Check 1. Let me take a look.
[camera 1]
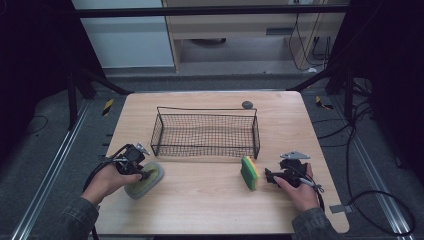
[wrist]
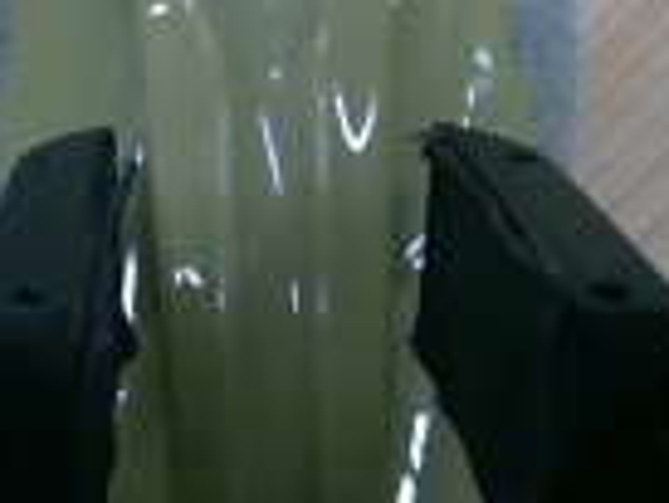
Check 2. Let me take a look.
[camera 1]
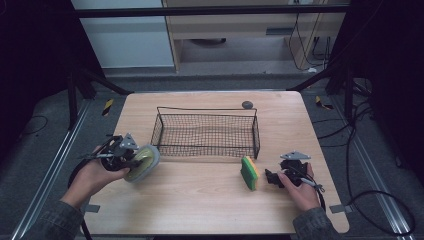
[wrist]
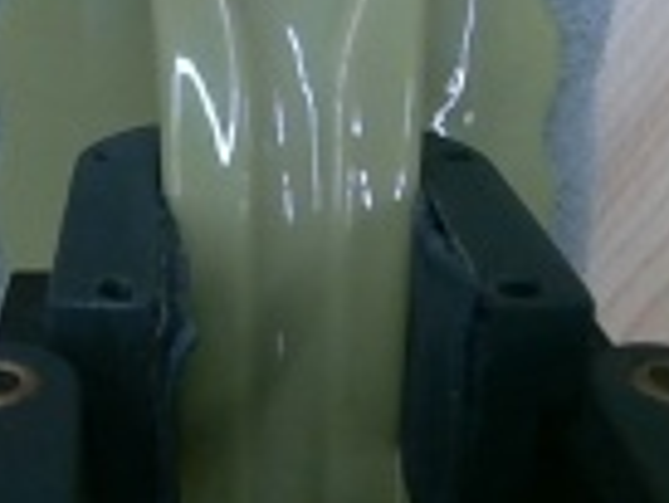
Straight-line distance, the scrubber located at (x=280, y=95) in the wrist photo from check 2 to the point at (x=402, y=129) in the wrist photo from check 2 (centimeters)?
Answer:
Roughly 1.1 centimetres
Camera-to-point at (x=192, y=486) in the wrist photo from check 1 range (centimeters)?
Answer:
Roughly 9.7 centimetres
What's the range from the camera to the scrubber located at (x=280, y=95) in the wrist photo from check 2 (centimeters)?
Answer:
Roughly 8.8 centimetres
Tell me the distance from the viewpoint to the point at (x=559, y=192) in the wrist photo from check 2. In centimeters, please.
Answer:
Roughly 12.4 centimetres
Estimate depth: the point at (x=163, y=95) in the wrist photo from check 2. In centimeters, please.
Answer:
Roughly 8.7 centimetres
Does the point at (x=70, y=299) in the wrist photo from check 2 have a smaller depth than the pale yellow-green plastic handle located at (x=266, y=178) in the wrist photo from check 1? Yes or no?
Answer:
Yes
